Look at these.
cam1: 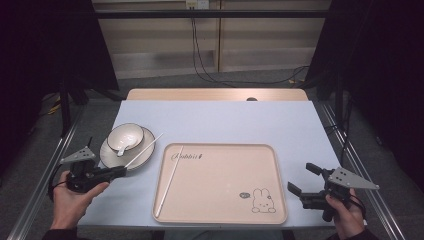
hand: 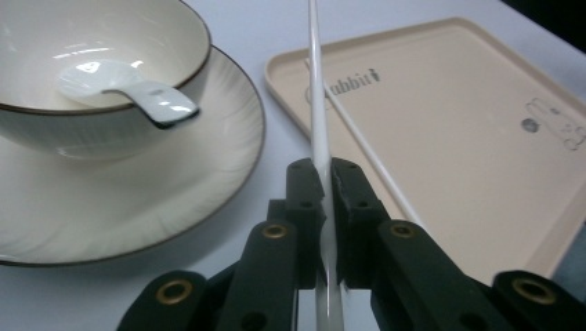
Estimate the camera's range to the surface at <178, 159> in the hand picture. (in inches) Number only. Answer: 7.5
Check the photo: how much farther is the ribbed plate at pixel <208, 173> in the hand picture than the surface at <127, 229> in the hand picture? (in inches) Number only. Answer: 1.2
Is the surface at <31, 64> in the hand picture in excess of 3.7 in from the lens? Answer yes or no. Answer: yes
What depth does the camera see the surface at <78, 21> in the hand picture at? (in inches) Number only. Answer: 6.8
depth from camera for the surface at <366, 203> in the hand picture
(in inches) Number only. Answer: 3.1
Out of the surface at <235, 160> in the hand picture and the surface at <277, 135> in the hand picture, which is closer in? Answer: surface at <235, 160> in the hand picture
